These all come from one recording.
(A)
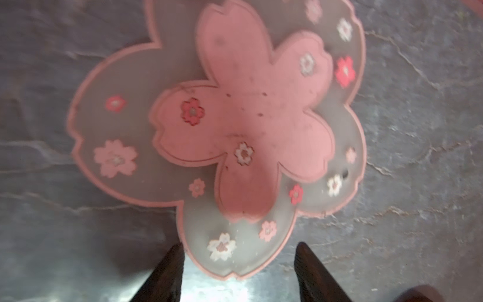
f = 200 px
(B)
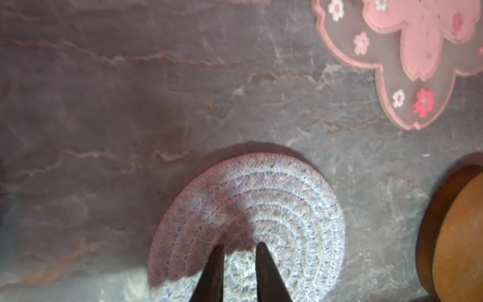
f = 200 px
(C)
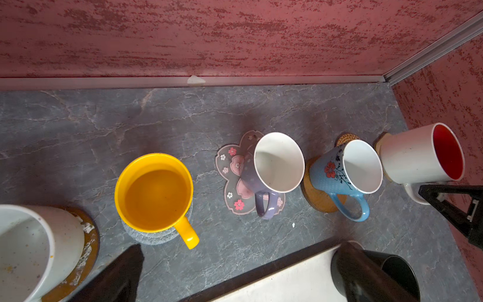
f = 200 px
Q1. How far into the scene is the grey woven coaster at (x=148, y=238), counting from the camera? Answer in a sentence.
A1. The distance between the lens and the grey woven coaster at (x=148, y=238) is 29.3 centimeters.

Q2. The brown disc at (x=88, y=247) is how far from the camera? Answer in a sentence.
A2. The camera is separated from the brown disc at (x=88, y=247) by 26.4 centimeters.

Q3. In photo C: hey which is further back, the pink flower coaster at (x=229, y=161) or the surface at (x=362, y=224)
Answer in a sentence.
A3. Checking the pink flower coaster at (x=229, y=161) against the surface at (x=362, y=224), the farther from the camera turns out to be the surface at (x=362, y=224).

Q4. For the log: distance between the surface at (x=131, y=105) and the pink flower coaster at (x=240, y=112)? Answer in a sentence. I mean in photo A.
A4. From the surface at (x=131, y=105) to the pink flower coaster at (x=240, y=112) it is 4.9 centimeters.

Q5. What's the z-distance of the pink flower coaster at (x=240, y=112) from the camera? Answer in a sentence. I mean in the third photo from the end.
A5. The picture puts the pink flower coaster at (x=240, y=112) at a depth of 9.9 centimeters.

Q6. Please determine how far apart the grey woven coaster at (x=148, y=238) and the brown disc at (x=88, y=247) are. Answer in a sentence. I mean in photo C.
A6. In the real scene, the grey woven coaster at (x=148, y=238) and the brown disc at (x=88, y=247) are separated by 7.2 centimeters, point to point.

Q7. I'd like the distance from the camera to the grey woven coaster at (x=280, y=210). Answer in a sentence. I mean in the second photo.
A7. Measured from the camera, the grey woven coaster at (x=280, y=210) is 10.6 centimeters away.

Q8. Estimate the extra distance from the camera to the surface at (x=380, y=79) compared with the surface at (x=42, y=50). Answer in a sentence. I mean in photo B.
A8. The depth offset of the surface at (x=380, y=79) relative to the surface at (x=42, y=50) is 4.7 centimeters.

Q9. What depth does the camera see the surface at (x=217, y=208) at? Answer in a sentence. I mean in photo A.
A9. Relative to the camera, the surface at (x=217, y=208) sits at a depth of 10.2 centimeters.

